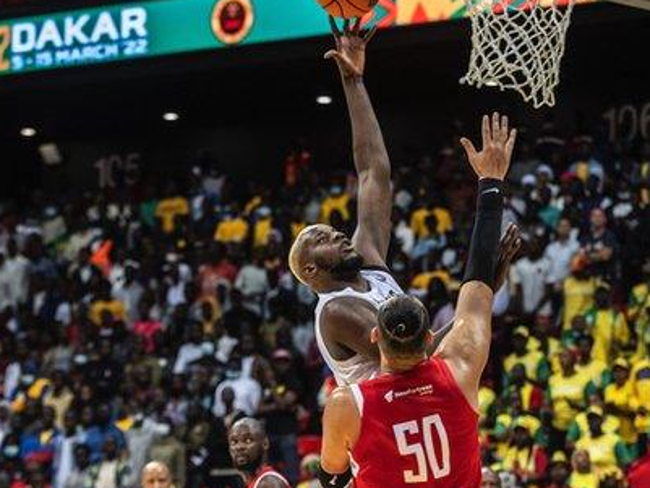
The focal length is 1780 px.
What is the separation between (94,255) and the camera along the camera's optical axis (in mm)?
21675

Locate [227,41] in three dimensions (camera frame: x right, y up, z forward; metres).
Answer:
(-1.09, 2.28, 20.06)

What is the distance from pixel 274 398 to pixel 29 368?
4.01 metres

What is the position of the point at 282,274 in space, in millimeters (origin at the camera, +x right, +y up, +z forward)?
(-455, -333, 19260)

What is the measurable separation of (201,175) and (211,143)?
2.70m

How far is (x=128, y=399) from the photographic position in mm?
18439

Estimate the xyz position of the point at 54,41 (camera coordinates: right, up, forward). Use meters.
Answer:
(-3.21, 2.40, 21.19)

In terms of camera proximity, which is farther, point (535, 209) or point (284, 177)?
point (284, 177)

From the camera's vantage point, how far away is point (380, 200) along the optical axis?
7.15 metres

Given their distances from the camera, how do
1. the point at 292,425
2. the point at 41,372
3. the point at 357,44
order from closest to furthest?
the point at 357,44 → the point at 292,425 → the point at 41,372

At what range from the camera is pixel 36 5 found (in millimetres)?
21475

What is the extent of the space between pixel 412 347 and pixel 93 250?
657 inches

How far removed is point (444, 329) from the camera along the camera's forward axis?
21.3 feet

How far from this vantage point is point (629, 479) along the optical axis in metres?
13.8

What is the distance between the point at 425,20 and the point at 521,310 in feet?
11.2

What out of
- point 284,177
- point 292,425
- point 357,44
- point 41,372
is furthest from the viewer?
point 284,177

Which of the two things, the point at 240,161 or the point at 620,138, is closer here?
the point at 620,138

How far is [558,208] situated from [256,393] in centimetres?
359

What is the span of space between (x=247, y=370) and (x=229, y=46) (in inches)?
167

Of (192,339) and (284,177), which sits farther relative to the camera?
(284,177)

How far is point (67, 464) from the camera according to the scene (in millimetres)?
17790

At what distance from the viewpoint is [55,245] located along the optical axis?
22466 mm

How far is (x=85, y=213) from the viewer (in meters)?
22.8
